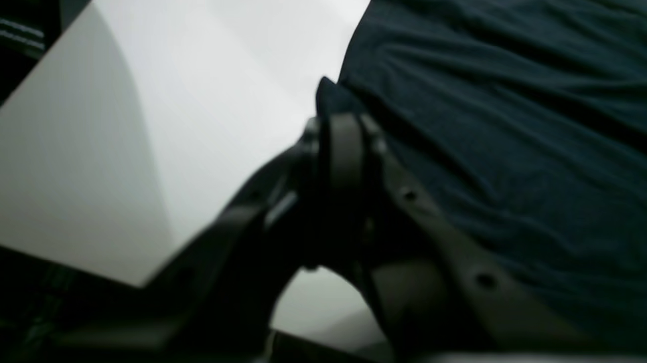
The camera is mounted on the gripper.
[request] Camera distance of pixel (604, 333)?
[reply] It's about 25.6 cm away.
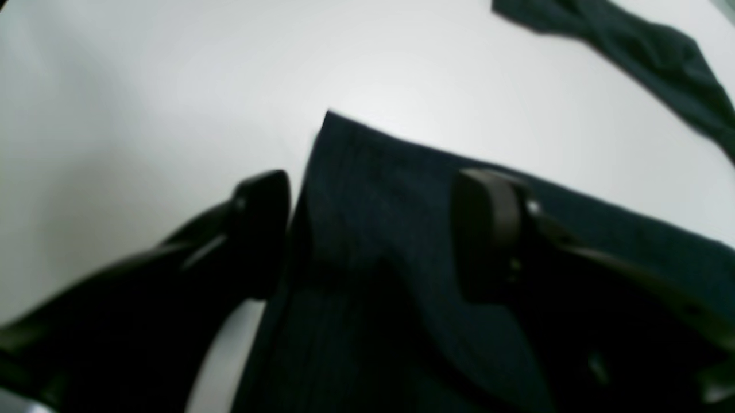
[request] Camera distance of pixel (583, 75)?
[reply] It's about 22.7 cm away.
